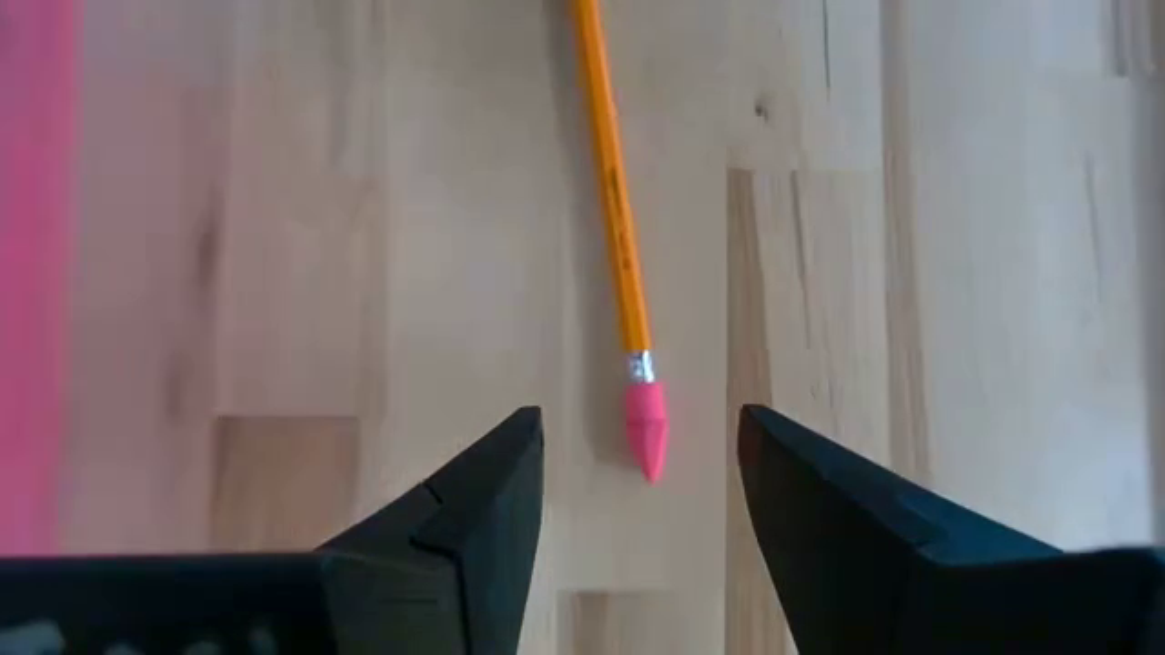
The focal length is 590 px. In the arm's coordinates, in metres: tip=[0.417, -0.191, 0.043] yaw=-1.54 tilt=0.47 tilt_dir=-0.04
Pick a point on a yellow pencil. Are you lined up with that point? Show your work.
Yellow pencil: pixel (645, 390)
Spot straight below the gripper: (624, 417)
Offset right in the image: about 0.005 m
Offset up in the image: about 0.007 m
Image right, in the arm's axes = (cos(yaw), sin(yaw)) = (cos(-1.54), sin(-1.54)) = (0.031, -1.000)
Image up, in the arm's axes = (-sin(yaw), cos(yaw)) = (1.000, 0.031)
Move = offset right * image right + offset up * image up = 0.005 * (0.031, -1.000) + 0.007 * (1.000, 0.031) = (0.007, -0.005) m
Target = tip + move = (0.417, -0.191) + (0.007, -0.005) = (0.424, -0.196) m
Length of the move = sqrt(0.007^2 + (-0.005)^2) = 0.009 m
Lined up (within 0.02 m)? 0.009 < 0.02, so yes
